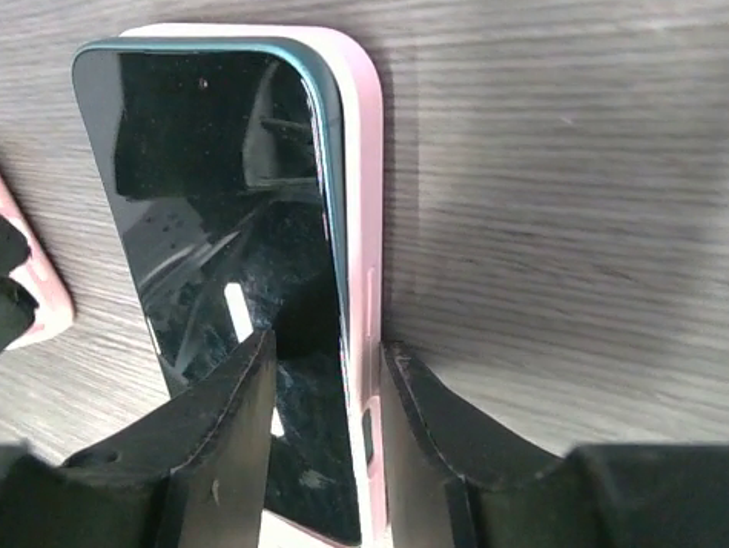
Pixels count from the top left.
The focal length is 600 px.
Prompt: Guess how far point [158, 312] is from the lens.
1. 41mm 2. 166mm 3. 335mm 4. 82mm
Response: 2

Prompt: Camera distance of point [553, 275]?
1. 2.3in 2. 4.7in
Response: 2

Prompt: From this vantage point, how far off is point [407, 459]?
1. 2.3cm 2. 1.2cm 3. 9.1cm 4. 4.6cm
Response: 3

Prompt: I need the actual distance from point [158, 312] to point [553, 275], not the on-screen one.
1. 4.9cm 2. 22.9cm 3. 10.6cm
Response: 3

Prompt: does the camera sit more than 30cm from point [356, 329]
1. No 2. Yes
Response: 1

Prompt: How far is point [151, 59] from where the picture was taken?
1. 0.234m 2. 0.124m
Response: 2

